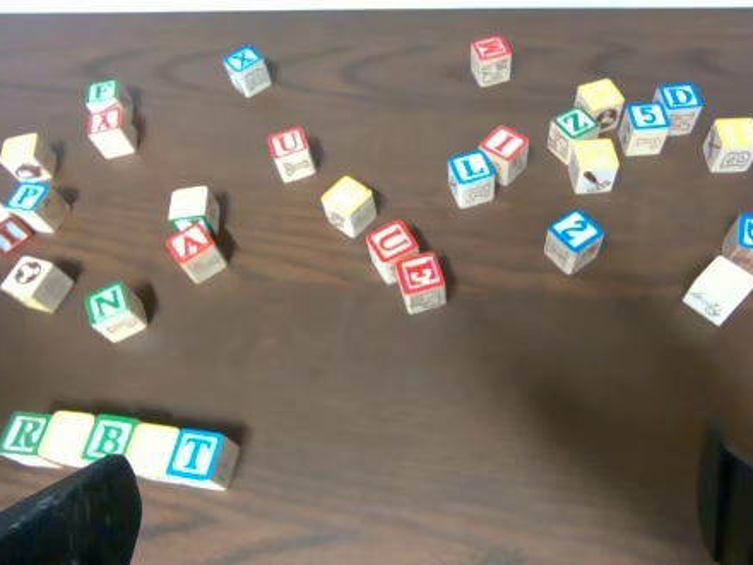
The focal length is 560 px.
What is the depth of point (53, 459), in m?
0.353
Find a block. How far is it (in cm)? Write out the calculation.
Location: (724, 283)
Opposite edges: (702, 314), (737, 266)
Span in pixels = √((737 − 702)² + (314 − 266)²) = 59 px
Actual span ≈ 4.0 cm
Depth = focal length × actual span ÷ span in pixels = 560 × 4.0 ÷ 59 = 38.0 cm
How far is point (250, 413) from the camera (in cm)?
38.9
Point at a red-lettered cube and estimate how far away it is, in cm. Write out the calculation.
Location: (391, 240)
Opposite edges: (374, 261), (415, 241)
Span in pixels = √((415 − 374)² + (261 − 241)²) = 46 px
Actual span ≈ 3.4 cm
Depth = focal length × actual span ÷ span in pixels = 560 × 3.4 ÷ 46 = 41.4 cm
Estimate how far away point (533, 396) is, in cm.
37.9
